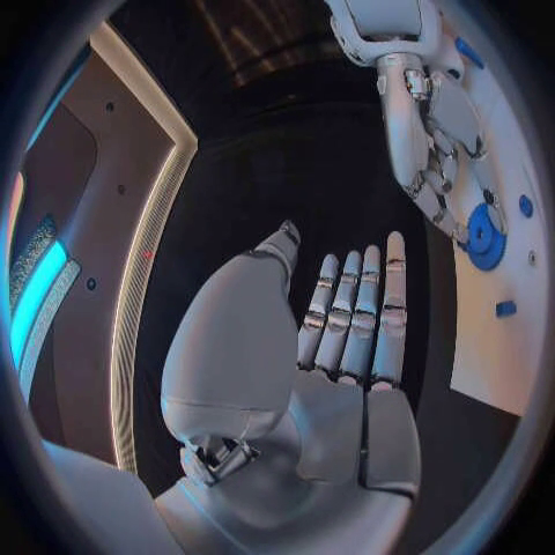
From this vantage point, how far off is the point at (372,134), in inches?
About 27.9 in.
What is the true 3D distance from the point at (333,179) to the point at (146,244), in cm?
Somewhere around 150.0 cm.
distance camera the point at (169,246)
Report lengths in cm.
About 104.8 cm from the camera.
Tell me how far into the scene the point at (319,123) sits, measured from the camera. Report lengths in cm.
Estimated at 85.0 cm.
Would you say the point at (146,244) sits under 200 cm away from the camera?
Yes
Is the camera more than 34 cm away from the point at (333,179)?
Yes
